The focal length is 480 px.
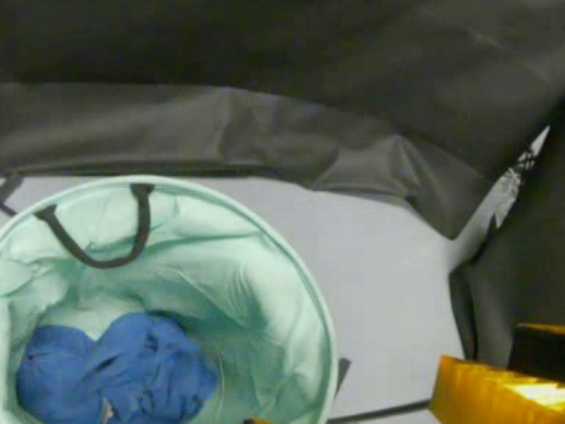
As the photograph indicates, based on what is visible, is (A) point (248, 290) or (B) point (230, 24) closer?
(A) point (248, 290)

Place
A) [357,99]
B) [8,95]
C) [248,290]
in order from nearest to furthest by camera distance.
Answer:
1. [248,290]
2. [8,95]
3. [357,99]

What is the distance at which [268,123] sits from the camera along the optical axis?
0.85m

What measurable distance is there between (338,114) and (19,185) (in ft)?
2.04

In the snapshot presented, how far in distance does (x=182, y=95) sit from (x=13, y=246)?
1.574ft

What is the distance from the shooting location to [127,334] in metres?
0.46

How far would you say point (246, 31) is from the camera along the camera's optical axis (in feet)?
2.18

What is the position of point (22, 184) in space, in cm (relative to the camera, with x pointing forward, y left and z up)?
(74.0, 46.1, 6.2)

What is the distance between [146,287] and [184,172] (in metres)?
0.40

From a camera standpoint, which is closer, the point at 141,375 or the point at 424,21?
the point at 141,375

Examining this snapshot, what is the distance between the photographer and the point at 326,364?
380 mm

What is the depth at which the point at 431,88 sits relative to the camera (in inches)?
33.92

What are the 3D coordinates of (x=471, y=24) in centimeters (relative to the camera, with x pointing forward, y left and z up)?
(73.1, -36.7, 37.0)

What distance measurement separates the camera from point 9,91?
64.1cm

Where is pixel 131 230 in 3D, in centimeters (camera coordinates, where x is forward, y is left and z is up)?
(43.2, 14.5, -2.1)

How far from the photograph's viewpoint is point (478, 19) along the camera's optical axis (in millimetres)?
721

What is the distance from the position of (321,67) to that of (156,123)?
0.994ft

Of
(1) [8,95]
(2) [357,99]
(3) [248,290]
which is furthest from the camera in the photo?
(2) [357,99]

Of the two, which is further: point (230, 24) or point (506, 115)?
point (506, 115)

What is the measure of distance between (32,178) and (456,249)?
98.2 centimetres

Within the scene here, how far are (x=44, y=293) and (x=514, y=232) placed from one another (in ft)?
2.88

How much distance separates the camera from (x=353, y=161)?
3.476ft

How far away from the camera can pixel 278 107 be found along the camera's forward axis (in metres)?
0.83
